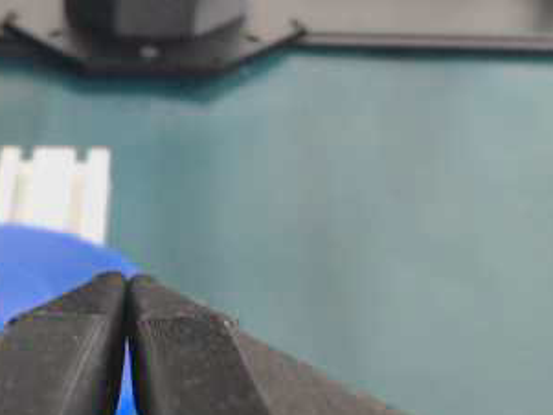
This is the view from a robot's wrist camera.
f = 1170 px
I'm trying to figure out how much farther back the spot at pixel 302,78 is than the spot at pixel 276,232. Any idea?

about 6.6 inches

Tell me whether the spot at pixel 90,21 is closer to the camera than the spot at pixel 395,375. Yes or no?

no

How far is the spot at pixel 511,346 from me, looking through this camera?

about 21.9 inches

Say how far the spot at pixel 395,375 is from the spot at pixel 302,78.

about 12.2 inches

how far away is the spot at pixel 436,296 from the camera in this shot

about 23.0 inches

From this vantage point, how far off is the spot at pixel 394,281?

about 23.3 inches

